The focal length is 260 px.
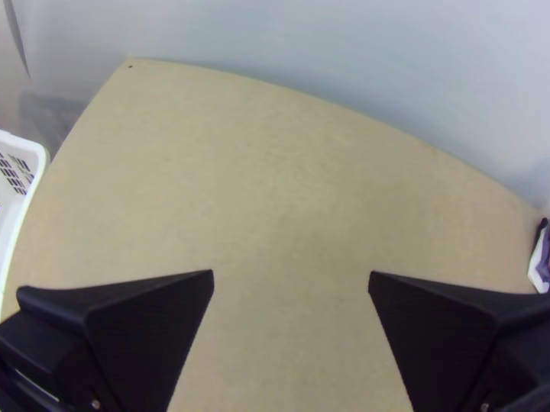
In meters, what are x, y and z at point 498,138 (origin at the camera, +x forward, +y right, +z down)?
(0.407, 0.484, -0.152)

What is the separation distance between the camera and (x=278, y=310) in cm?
27.1

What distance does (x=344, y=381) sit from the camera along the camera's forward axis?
0.247 meters

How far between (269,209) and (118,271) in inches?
7.60

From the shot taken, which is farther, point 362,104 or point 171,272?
point 362,104

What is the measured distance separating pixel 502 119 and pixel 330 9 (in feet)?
1.316

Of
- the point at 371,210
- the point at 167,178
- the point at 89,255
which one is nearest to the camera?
the point at 89,255

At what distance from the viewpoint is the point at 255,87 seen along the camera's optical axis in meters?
0.398

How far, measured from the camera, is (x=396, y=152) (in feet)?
1.327

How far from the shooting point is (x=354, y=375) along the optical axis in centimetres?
25.2

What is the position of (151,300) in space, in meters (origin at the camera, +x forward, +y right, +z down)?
(0.064, -0.034, 0.026)

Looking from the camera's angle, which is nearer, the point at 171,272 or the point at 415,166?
the point at 171,272

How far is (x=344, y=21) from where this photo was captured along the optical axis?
0.302 m

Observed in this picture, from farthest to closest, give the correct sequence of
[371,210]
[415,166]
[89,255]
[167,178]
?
[415,166] > [371,210] > [167,178] > [89,255]

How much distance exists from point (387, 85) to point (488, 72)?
0.193 m

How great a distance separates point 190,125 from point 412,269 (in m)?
0.368

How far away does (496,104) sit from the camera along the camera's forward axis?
339 millimetres

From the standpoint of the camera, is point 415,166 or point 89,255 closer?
point 89,255

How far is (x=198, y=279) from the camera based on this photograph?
93mm

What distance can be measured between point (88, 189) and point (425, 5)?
514 mm

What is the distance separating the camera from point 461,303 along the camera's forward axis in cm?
5.0

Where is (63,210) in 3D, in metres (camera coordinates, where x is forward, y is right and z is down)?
(0.259, -0.273, 0.005)

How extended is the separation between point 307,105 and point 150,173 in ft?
0.857
